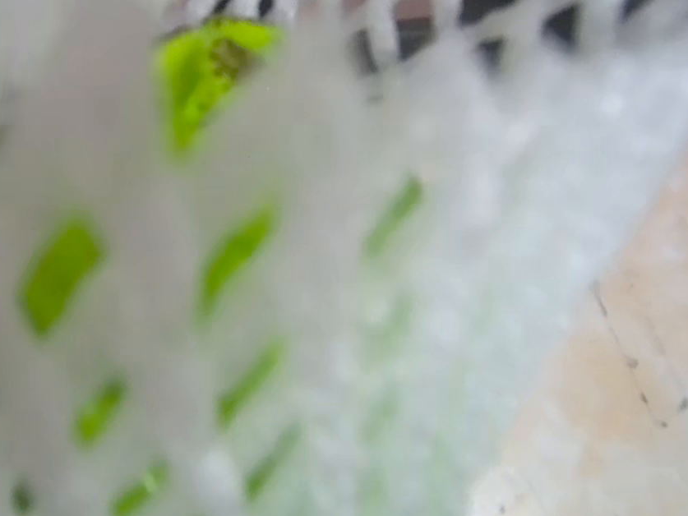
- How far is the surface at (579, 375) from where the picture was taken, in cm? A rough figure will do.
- 15 cm
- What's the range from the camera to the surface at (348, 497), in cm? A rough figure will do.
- 6 cm
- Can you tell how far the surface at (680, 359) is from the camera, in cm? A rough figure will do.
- 17 cm
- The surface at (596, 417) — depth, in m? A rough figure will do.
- 0.15 m
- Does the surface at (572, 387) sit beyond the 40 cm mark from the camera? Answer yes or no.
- no
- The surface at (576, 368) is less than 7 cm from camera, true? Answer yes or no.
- no
